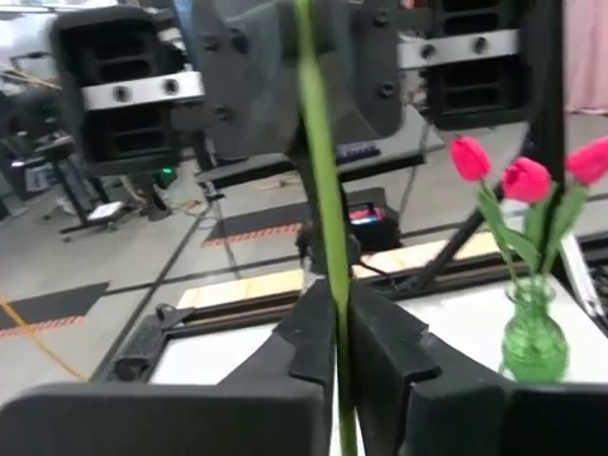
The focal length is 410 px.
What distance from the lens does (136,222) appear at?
14.564 feet

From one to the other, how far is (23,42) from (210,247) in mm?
3701

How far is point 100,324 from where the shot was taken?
8.941 ft

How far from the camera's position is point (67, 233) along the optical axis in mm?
4731

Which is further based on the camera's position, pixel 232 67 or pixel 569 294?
pixel 569 294

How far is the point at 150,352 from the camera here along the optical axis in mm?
770

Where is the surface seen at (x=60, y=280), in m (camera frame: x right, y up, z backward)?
(-2.167, -0.468, -3.586)

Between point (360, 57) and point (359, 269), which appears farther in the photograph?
point (359, 269)

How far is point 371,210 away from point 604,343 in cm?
162.0

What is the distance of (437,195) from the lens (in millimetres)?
3080

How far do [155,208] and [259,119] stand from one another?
4624 mm

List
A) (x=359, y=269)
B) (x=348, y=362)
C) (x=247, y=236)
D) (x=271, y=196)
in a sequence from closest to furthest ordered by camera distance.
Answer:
(x=348, y=362) < (x=359, y=269) < (x=247, y=236) < (x=271, y=196)

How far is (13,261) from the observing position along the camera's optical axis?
4348 millimetres

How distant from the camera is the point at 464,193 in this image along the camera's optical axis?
301.0cm

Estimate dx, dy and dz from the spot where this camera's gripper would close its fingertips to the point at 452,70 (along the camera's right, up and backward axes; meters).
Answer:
(0.053, 0.085, -0.060)

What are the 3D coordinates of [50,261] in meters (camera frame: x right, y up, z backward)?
(-2.547, -0.337, -4.046)

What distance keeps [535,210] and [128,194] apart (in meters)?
5.094

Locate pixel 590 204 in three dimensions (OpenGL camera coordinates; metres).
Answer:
(1.681, 0.137, -2.408)

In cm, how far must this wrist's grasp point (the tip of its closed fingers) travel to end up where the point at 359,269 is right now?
74.5

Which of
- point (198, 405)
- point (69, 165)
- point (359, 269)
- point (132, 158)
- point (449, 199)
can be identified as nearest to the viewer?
point (198, 405)

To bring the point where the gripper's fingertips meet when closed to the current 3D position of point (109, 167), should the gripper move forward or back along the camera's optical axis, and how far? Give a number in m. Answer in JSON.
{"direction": "forward", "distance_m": 0.059}

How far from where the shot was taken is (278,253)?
295.4 centimetres

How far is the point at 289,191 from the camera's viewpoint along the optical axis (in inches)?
158.40

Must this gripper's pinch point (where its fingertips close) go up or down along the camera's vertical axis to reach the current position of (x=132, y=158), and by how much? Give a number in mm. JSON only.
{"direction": "up", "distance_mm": 49}

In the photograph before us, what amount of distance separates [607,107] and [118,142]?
4.326 meters

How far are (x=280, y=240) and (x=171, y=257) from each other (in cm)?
96.7

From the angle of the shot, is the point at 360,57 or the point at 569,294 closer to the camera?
the point at 360,57
